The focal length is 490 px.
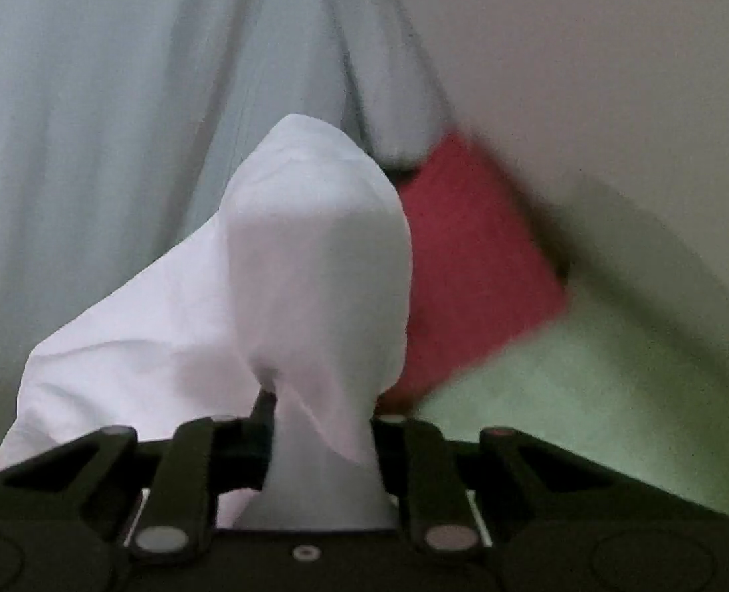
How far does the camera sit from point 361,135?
1.466 feet

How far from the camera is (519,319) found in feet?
1.166

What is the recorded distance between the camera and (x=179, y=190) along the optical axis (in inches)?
15.19

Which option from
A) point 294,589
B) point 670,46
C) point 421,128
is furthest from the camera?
point 421,128

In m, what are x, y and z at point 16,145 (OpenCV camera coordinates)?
(-0.256, -0.111, 0.287)

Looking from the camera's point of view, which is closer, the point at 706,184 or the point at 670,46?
the point at 670,46

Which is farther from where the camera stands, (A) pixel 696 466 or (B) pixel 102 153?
(B) pixel 102 153

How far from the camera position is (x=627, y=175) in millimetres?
247

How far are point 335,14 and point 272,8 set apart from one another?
5.3 centimetres

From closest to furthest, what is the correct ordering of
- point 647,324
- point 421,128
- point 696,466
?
1. point 696,466
2. point 647,324
3. point 421,128

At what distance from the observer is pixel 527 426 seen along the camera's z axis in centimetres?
32.4

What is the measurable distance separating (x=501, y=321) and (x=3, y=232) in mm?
396

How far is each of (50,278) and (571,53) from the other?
0.421m

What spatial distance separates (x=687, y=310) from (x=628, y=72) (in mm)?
160

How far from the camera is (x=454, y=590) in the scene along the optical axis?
0.049 m

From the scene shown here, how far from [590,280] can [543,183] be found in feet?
0.295

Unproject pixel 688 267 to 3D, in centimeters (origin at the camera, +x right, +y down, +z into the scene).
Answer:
(19.0, -1.4, 24.2)

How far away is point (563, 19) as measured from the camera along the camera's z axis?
202 mm

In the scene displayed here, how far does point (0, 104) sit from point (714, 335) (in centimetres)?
50.8

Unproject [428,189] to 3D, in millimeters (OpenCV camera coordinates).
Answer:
(55, -90, 413)

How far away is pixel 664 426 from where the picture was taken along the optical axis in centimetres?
27.5

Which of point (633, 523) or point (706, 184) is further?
point (706, 184)

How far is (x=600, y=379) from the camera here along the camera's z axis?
320 millimetres
